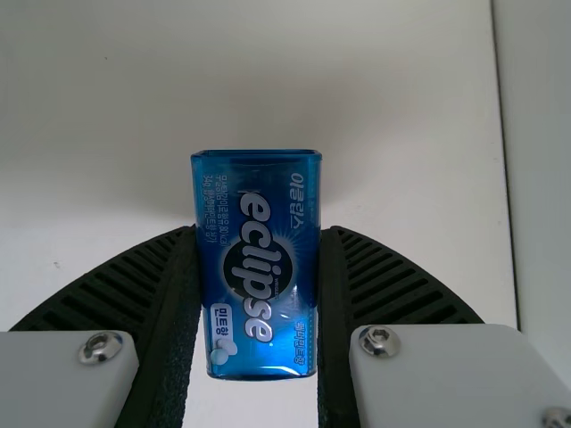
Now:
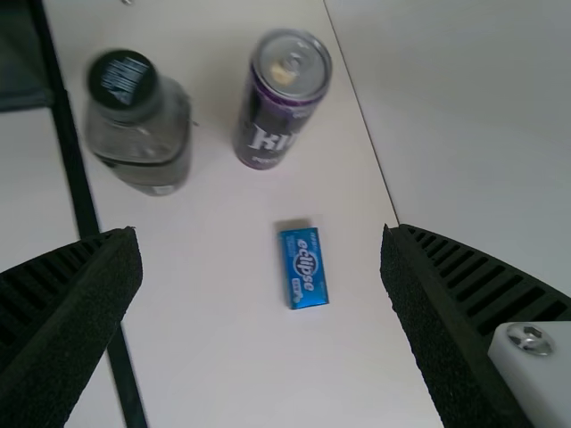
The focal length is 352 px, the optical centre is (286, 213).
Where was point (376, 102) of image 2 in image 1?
out of view
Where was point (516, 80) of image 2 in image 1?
out of view
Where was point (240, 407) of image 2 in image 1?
out of view
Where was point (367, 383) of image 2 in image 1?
out of view
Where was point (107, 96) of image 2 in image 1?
out of view
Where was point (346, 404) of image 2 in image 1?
out of view
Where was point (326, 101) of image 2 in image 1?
out of view
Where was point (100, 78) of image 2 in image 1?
out of view
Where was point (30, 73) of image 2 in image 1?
out of view
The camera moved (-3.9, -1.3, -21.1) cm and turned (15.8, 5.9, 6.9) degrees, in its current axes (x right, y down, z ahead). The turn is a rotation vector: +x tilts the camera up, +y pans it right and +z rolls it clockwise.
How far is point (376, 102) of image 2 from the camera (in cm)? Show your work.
Match in image 1: out of view, so can't triangulate
Estimated depth: about 41.7 cm
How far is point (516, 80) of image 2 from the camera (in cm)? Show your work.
Match in image 1: out of view, so can't triangulate
Estimated depth: about 47.0 cm
